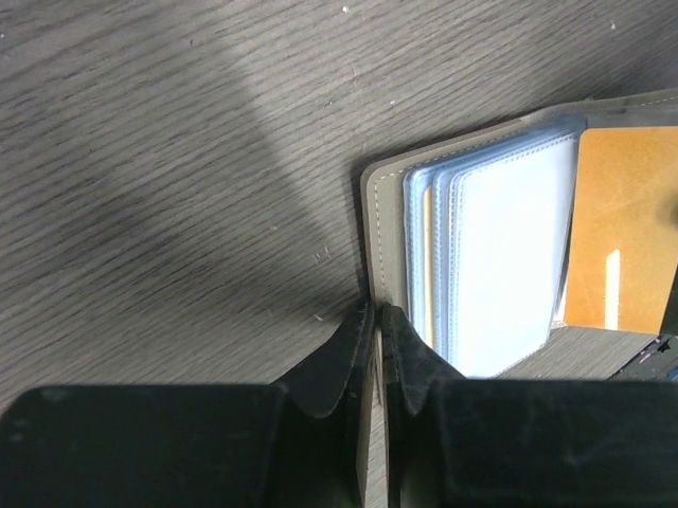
depth reading for point (561, 24) = 135 mm.
depth to point (617, 334) = 249 mm.
sensor-to-point (653, 178) distance = 134 mm.
further back: point (524, 112) or point (88, 377) = Point (524, 112).
spatial distance point (389, 316) to point (88, 377) = 78 mm.
viewer distance to point (389, 316) = 128 mm.
3D distance between point (653, 178) and point (561, 24) = 56 mm.
point (275, 470) depth estimate = 41 mm.
